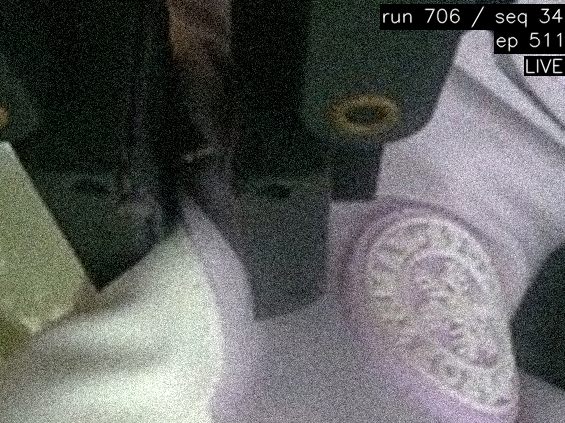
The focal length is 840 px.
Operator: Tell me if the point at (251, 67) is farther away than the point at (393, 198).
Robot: no
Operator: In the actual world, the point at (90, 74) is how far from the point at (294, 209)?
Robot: around 24 mm
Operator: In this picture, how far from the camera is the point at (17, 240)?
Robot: around 265 mm
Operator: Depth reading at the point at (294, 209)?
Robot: around 82 mm
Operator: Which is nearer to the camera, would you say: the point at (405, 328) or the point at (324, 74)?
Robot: the point at (324, 74)
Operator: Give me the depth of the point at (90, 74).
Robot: around 83 mm
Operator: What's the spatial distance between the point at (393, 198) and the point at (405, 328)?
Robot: around 22 mm
